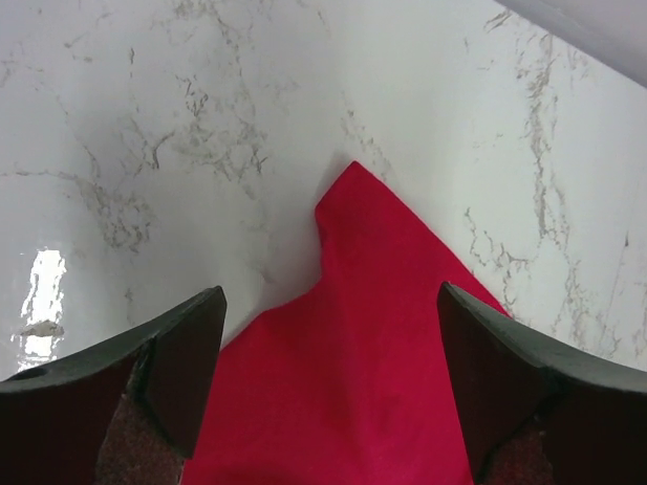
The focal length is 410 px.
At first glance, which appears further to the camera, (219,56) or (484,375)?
(219,56)

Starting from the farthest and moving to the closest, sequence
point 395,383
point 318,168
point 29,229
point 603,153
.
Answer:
point 603,153 > point 395,383 > point 318,168 > point 29,229

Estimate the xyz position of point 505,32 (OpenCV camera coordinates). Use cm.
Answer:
(8.7, -10.0, 19.2)

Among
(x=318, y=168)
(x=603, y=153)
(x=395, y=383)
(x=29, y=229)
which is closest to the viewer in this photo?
(x=29, y=229)

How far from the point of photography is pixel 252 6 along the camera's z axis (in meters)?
0.15

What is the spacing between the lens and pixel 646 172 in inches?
9.72

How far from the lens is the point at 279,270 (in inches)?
6.51

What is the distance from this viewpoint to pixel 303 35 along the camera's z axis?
0.16 metres

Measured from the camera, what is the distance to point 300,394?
17.1 cm

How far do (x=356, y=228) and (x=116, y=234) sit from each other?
9.0 centimetres

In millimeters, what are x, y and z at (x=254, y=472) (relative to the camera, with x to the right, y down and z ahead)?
(-28, 94, 167)

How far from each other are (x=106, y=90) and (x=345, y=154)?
0.09m

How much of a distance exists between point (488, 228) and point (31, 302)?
192 millimetres

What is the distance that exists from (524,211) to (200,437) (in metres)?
0.19

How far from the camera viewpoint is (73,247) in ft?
0.45

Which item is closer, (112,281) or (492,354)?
(492,354)

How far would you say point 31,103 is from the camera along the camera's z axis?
0.419 feet

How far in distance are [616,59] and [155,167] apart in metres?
0.25

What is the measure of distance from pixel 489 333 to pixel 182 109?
122 mm

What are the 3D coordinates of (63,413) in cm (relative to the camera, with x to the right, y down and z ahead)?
(-3.8, 2.5, 6.1)

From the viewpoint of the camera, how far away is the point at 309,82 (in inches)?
6.29

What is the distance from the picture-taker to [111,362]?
8.0 cm

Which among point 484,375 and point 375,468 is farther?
point 375,468
